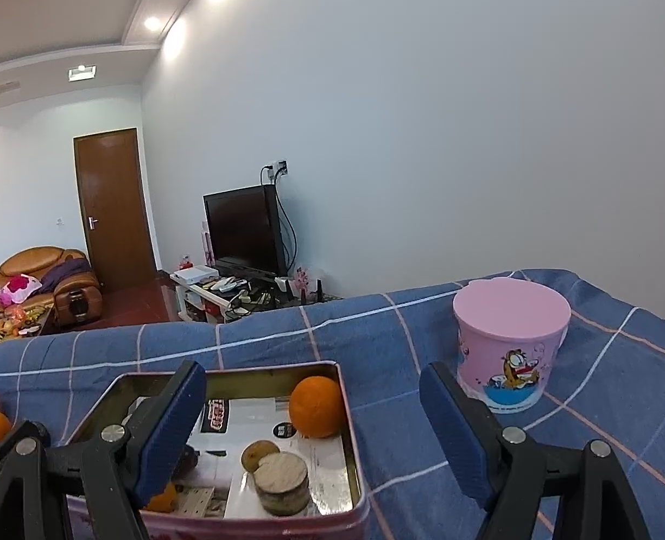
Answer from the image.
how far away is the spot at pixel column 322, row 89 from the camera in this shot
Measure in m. The depth is 1.319 meters.
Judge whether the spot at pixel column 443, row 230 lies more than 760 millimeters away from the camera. Yes
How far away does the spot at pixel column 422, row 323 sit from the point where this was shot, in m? About 0.326 meters.
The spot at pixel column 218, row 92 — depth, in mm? Roughly 1983 millimeters.
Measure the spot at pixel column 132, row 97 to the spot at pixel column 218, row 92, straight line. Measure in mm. Approximately 2711 millimeters.
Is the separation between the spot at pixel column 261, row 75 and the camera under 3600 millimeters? Yes
